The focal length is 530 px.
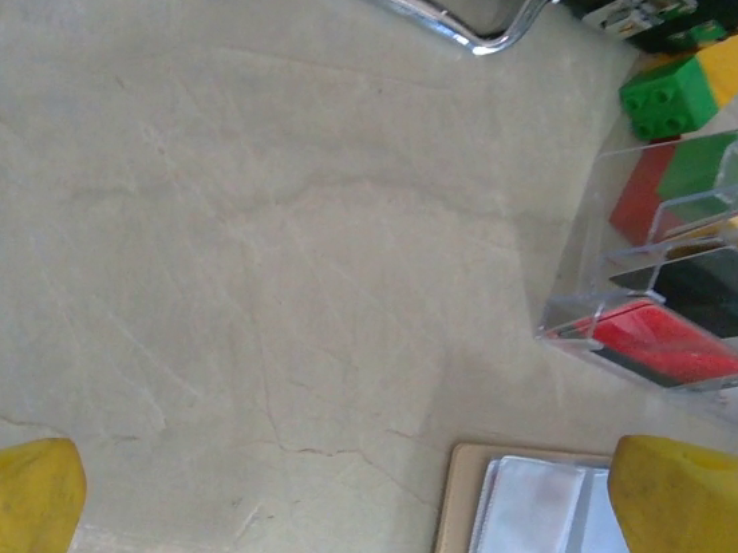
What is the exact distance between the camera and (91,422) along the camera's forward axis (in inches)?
7.23

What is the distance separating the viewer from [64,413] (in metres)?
0.180

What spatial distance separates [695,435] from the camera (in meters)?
0.326

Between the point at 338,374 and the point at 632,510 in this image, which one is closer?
the point at 632,510

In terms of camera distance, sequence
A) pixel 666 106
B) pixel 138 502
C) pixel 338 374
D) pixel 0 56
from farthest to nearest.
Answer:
1. pixel 666 106
2. pixel 338 374
3. pixel 138 502
4. pixel 0 56

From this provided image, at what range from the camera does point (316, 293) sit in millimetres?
217

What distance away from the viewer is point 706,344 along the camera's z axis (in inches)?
9.82

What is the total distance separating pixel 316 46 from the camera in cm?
21.0

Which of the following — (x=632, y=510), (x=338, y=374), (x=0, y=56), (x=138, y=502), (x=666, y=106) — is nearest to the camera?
(x=632, y=510)

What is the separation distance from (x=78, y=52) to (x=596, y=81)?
24.1cm

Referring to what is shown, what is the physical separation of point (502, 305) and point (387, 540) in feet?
0.396

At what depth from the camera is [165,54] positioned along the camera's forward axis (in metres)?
0.186

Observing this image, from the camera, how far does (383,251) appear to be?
0.752 feet

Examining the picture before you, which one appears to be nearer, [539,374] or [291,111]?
[291,111]

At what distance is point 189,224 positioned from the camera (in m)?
0.194

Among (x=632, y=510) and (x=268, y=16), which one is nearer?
(x=632, y=510)

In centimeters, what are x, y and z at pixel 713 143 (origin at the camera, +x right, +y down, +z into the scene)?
(15.0, -5.8, 23.5)

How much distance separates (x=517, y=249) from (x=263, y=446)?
5.87 inches

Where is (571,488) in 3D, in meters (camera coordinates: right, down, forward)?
(0.103, 0.108, 0.274)

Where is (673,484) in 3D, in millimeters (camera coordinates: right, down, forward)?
(45, 31, 80)

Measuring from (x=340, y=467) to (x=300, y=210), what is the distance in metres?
0.111

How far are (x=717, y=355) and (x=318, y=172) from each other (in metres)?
0.207

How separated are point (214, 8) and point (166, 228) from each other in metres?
0.085
